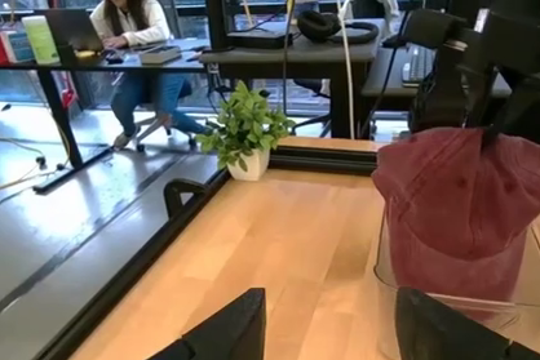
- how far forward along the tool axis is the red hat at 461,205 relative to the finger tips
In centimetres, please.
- 28.3 centimetres.
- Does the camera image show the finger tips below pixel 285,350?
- No.
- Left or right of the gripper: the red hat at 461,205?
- Right.
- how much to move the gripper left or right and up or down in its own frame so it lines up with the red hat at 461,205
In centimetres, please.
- 15.0 centimetres to the right / 5.1 centimetres down.
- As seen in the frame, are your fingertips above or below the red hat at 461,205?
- Below.
